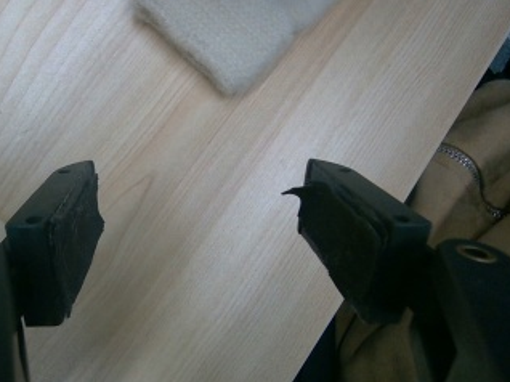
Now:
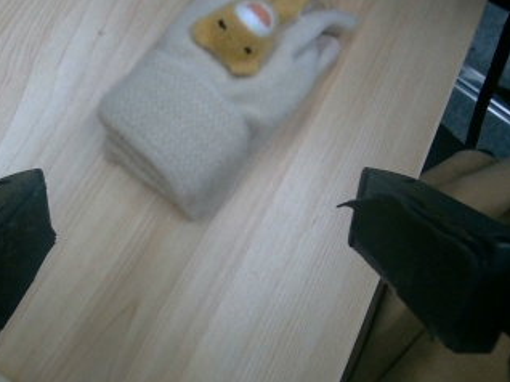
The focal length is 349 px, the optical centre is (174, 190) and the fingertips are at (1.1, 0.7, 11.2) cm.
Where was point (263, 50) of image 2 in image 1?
out of view
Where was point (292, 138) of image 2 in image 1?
[342, 21]
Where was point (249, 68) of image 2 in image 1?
out of view
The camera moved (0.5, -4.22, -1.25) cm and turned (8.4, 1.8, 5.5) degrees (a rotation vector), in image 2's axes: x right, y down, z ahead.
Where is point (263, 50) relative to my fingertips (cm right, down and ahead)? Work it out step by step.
Same point in image 1: out of view, so can't triangulate
Depth by eye ≈ 18.0 cm
Right of the camera = (x − centre x) × depth ÷ focal length = (263 − 174) × 18.0 ÷ 349 = 4.6 cm
Down from the camera = (y − centre y) × depth ÷ focal length = (50 − 190) × 18.0 ÷ 349 = -7.2 cm
Offset = (right, down, depth) − fingertips = (4.6, -7.2, 18.0) − (1.1, 0.7, 11.2) = (3.5, -7.9, 6.8) cm
Is that point where the fingertips would close? no
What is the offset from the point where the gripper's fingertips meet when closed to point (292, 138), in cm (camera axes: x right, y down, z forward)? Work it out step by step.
Same point in image 1: (342, 21)
Lens distortion: small
With the camera's turn undone = (342, 21) rotated by (-8.4, -1.8, -5.5) degrees = (306, 69)
Shift in y = 69 − 138 = -69 px
Pixels from centre = 69 − 190 = -121 px
Depth = (focal length × move down − pixels from centre × move ahead) ÷ shift = (349 × (-4.22) − (-121) × (-1.25)) ÷ (-69) = (-1472.78 − 151.25) ÷ (-69) = -1624.03 ÷ (-69) = 23.5 cm
Right of the camera = (x − centre x) × depth ÷ focal length = (292 − 174) × 23.5 ÷ 349 = 7.9 cm
Down from the camera = (y − centre y) × depth ÷ focal length = (138 − 190) × 23.5 ÷ 349 = -3.5 cm
Offset = (right, down, depth) − fingertips = (7.9, -3.5, 23.5) − (1.1, 0.7, 11.2) = (6.8, -4.2, 12.3) cm
Is that point where the fingertips would close? no
